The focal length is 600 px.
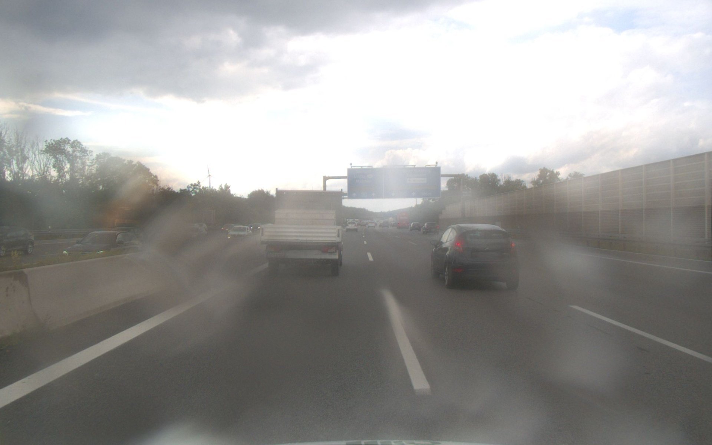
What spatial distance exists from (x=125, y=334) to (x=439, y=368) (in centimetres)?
435

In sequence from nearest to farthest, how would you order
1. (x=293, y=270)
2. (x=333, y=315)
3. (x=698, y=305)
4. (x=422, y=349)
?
(x=422, y=349)
(x=333, y=315)
(x=698, y=305)
(x=293, y=270)

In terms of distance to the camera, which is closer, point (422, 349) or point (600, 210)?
point (422, 349)

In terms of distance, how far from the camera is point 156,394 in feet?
17.5

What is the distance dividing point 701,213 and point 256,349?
119 ft

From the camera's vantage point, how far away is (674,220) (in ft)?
129

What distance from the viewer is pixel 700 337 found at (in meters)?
8.33

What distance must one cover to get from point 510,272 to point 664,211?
33.8m

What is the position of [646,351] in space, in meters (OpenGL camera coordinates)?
(3.49, -1.55, -7.35)

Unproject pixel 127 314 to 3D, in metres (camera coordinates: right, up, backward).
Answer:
(-3.86, -1.50, -9.88)

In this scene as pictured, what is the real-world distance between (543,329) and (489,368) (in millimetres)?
2745

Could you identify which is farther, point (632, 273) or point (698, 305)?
point (632, 273)

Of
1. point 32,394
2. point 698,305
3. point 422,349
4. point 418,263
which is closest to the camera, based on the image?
point 32,394

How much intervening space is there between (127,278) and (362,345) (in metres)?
5.87

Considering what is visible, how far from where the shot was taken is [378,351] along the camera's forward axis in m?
7.16

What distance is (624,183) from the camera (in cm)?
4728

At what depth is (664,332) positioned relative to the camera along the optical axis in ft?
28.5

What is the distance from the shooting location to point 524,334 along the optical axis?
835 centimetres

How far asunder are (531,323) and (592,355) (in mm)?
2213

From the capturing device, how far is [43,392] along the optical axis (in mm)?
5516

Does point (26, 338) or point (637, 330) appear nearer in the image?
point (26, 338)

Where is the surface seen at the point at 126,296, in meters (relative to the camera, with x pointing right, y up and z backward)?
(-4.28, -1.35, -10.88)

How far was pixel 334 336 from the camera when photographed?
8160 mm
